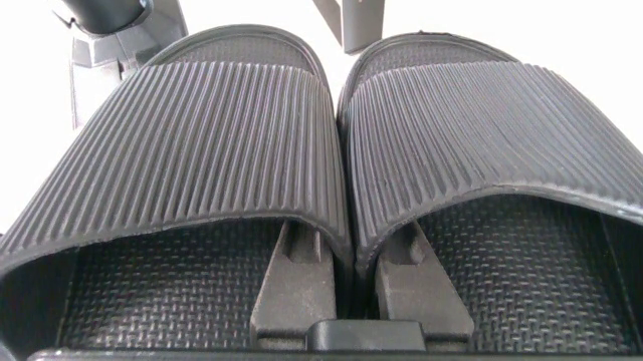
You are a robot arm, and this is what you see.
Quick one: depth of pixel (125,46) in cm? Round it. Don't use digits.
Forty centimetres.
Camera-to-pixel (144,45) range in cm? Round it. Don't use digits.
Forty centimetres.
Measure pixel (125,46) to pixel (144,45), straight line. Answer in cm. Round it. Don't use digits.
Two centimetres.
